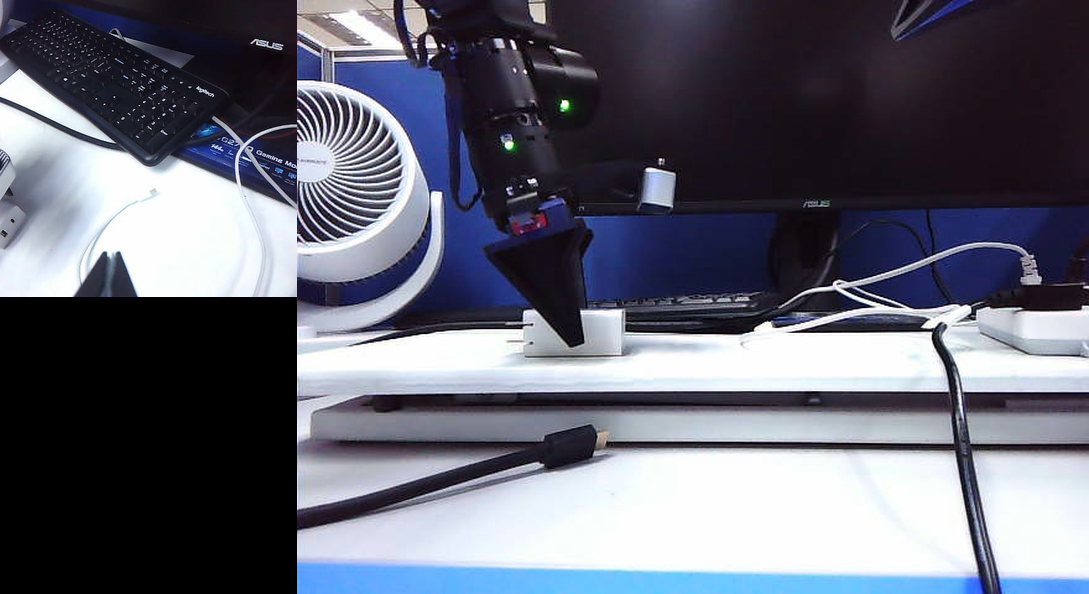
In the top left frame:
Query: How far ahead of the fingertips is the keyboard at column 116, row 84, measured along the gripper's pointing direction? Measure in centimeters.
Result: 36.1 centimeters
